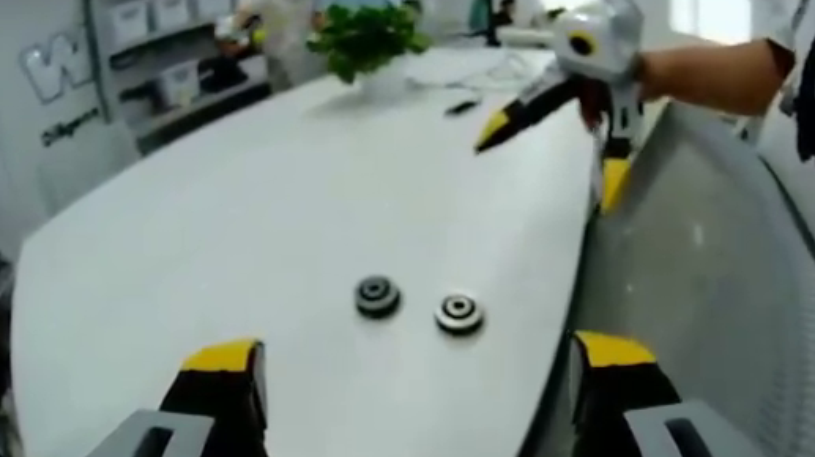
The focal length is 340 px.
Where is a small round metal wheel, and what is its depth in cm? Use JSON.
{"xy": [457, 315], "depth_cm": 26.8}
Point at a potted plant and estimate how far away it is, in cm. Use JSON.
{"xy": [363, 43], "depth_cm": 84.5}
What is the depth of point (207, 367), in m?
0.078
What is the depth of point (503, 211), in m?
0.424
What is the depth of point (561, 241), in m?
0.358
